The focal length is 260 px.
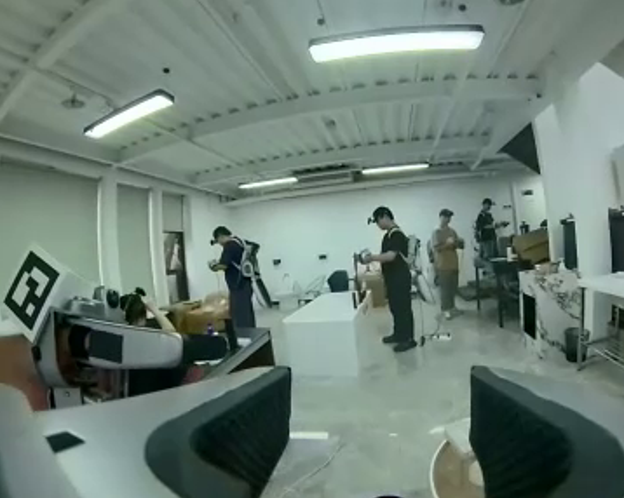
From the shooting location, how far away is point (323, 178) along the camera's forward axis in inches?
190.31

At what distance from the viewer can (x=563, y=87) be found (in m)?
1.500

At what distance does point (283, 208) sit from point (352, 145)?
6.030ft

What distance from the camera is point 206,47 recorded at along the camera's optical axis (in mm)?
1866

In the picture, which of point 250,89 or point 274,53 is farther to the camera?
point 250,89

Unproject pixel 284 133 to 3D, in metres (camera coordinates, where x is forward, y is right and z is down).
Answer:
(3.754, -0.443, -1.688)

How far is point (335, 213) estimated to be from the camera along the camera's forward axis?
4943 mm

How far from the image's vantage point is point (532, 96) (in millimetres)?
1941

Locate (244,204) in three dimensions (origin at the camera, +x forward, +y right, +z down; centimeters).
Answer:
(544.6, -138.0, -89.2)

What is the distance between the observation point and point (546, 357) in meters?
1.739

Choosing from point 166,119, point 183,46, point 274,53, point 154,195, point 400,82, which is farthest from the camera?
point 154,195

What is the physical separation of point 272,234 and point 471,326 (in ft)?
12.878

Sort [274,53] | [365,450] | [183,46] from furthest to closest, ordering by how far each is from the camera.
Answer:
[274,53]
[183,46]
[365,450]

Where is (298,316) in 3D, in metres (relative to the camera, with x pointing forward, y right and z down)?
(2.924, -0.157, 0.739)

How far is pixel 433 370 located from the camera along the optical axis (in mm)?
2210

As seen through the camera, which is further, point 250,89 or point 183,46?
point 250,89

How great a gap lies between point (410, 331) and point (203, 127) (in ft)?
11.595

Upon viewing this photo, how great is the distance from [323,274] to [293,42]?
3.816 meters

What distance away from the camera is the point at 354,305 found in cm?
289.7

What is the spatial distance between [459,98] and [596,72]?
2.517 m

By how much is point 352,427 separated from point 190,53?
316.2 cm

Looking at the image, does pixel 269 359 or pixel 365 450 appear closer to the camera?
pixel 365 450

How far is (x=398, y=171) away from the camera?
4484 mm
